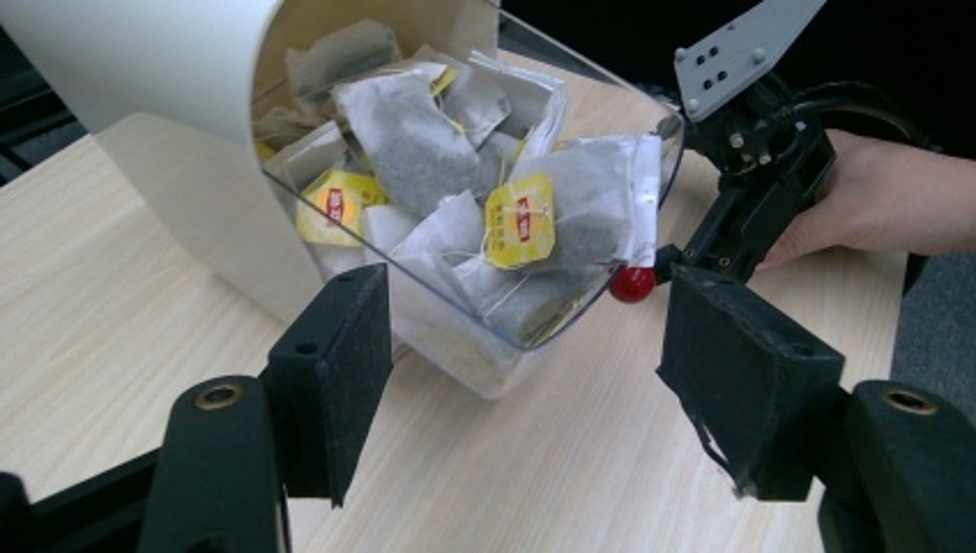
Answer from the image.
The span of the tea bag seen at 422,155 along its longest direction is 5.2cm.
